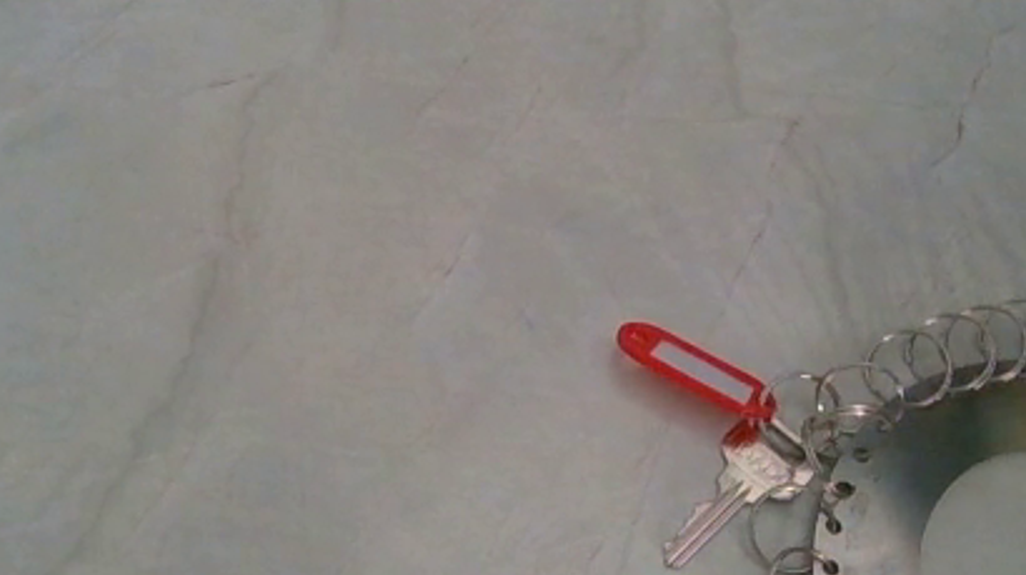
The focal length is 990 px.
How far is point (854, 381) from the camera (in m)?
0.284
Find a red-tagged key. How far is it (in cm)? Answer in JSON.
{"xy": [649, 346], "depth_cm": 28.6}
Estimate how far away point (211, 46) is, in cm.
36.1
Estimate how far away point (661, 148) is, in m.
0.328
